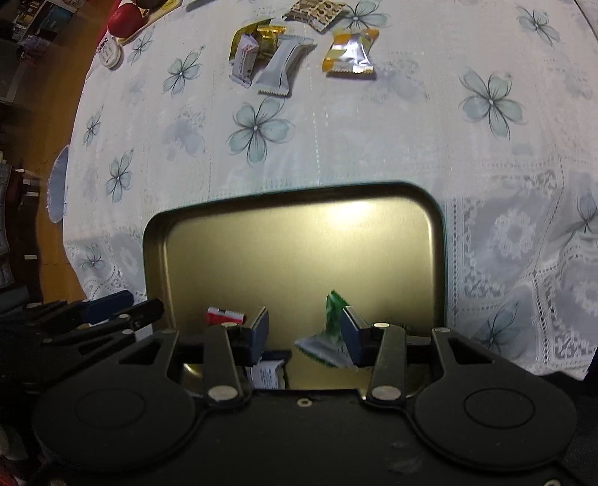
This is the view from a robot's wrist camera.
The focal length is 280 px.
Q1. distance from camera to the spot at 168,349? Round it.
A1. roughly 0.07 metres

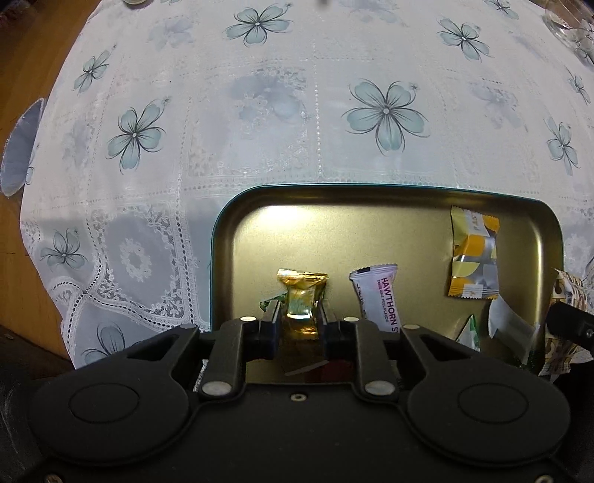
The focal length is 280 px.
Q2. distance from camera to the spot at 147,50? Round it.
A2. roughly 0.25 metres

